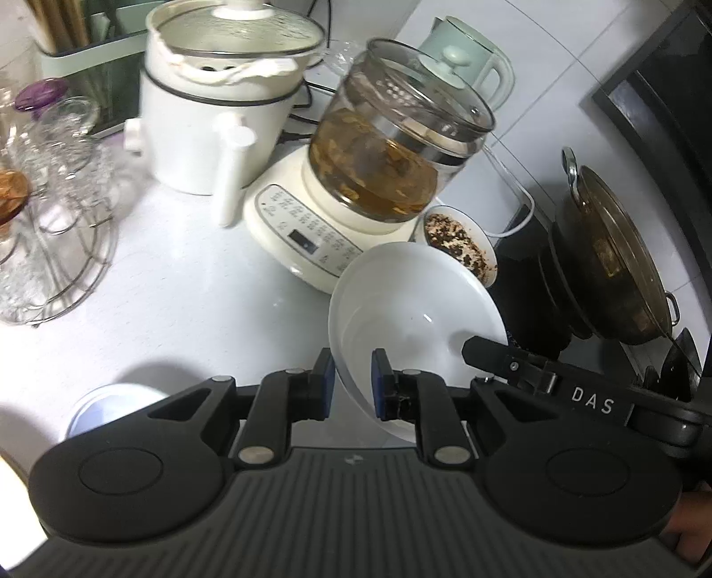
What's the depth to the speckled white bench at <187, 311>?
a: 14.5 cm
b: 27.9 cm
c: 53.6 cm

b

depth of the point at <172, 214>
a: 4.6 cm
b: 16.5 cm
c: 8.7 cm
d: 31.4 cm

d

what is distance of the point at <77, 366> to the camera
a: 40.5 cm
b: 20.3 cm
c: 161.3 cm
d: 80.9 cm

b

